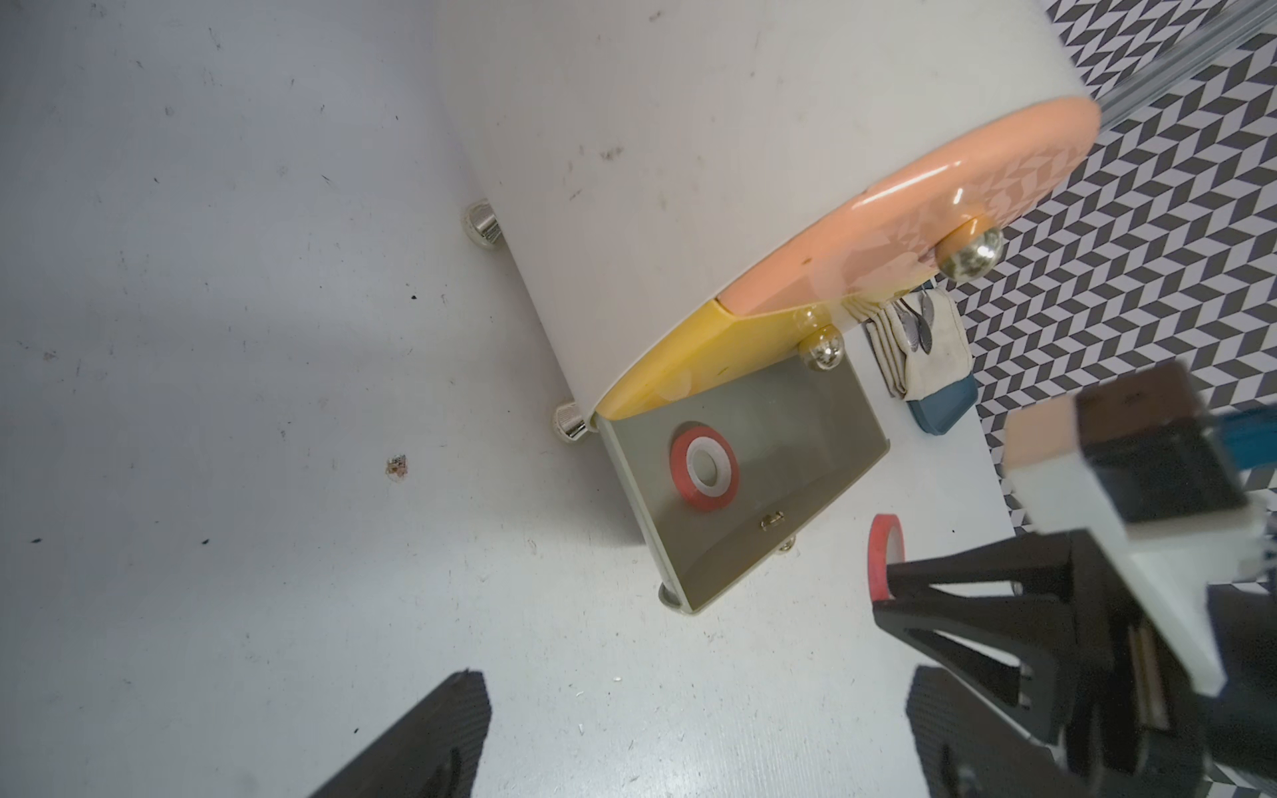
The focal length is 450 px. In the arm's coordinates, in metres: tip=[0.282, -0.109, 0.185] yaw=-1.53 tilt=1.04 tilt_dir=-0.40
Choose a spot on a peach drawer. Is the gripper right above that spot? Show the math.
Peach drawer: at (932, 194)
Going straight down, the gripper lands at: (463, 652)
Error right in the image: about 0.039 m
Error up in the image: about 0.101 m
Image right, in the arm's axes = (cos(yaw), sin(yaw)) = (cos(-1.53), sin(-1.53)) = (0.041, -0.999)
Image up, in the arm's axes = (-sin(yaw), cos(yaw)) = (0.999, 0.041)
Move = error right * image right + error up * image up = 0.039 * (0.041, -0.999) + 0.101 * (0.999, 0.041) = (0.102, -0.035) m
New position = tip + move = (0.282, -0.109) + (0.102, -0.035) = (0.384, -0.144) m
Length of the move = sqrt(0.102^2 + (-0.035)^2) = 0.108 m
Lined up (within 0.02 m)? 0.108 >= 0.02, so no
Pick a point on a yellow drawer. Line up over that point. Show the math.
Yellow drawer: at (690, 354)
Going straight down, the gripper lands at: (463, 652)
Error right in the image: about 0.022 m
Error up in the image: about 0.088 m
Image right, in the arm's axes = (cos(yaw), sin(yaw)) = (cos(-1.53), sin(-1.53)) = (0.041, -0.999)
Image up, in the arm's axes = (-sin(yaw), cos(yaw)) = (0.999, 0.041)
Move = error right * image right + error up * image up = 0.022 * (0.041, -0.999) + 0.088 * (0.999, 0.041) = (0.089, -0.018) m
New position = tip + move = (0.282, -0.109) + (0.089, -0.018) = (0.371, -0.127) m
Length of the move = sqrt(0.089^2 + (-0.018)^2) = 0.091 m
Lined up before moving (within 0.02 m)? 0.091 >= 0.02, so no
